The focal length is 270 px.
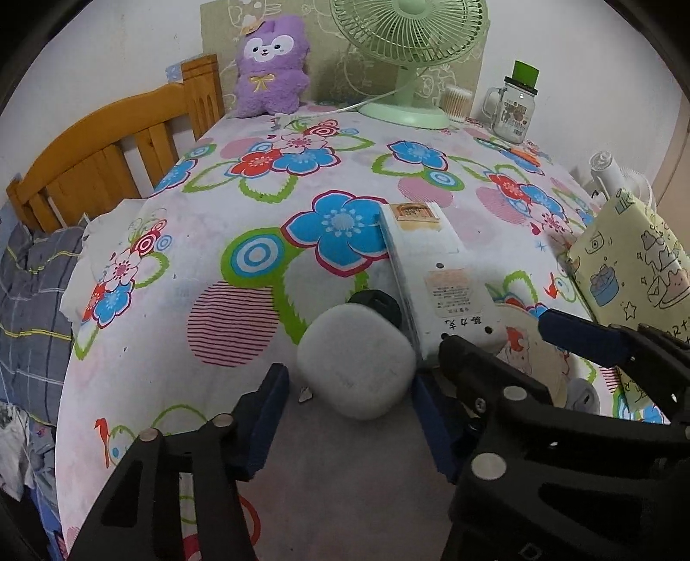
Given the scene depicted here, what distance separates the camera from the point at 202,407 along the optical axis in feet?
0.364

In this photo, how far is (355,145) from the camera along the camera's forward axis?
0.283 m

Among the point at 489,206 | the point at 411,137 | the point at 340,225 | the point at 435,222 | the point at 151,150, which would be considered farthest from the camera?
the point at 151,150

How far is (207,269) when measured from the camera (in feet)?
0.529

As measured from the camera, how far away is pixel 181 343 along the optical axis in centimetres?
12.9

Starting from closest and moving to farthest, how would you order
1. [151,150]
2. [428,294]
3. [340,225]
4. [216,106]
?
[428,294], [340,225], [216,106], [151,150]

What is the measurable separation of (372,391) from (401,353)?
2.1 cm

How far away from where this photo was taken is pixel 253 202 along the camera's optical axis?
204mm

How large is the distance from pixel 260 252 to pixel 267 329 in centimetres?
6.0

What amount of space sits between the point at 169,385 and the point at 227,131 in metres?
0.392

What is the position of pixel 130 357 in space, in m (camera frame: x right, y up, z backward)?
(-0.133, -0.034, -0.120)

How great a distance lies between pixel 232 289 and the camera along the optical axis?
152 millimetres

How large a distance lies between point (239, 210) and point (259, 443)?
18.5 cm

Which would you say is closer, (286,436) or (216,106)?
(286,436)

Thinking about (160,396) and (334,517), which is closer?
(334,517)

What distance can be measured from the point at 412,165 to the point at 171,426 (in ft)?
1.012

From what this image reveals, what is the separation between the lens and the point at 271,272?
16.1cm

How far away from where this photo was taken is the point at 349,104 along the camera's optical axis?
1.364 ft

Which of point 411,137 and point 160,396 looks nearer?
point 160,396

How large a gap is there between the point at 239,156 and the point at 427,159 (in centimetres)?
22.4

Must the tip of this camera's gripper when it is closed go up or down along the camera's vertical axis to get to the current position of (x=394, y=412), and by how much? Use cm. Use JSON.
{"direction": "down", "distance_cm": 1.8}

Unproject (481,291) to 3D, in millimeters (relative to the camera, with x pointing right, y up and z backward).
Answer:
(71, 6, -128)

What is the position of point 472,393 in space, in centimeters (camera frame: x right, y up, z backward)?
(3.9, -2.9, -7.3)

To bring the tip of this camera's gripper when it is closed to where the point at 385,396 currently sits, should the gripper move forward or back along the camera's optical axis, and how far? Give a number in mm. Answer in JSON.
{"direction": "back", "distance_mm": 28}

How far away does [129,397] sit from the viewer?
10.6 centimetres

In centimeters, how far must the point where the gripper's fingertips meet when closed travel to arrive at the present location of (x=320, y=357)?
2.9

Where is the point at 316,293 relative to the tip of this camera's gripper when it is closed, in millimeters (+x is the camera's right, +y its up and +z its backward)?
(-18, 40, -23)
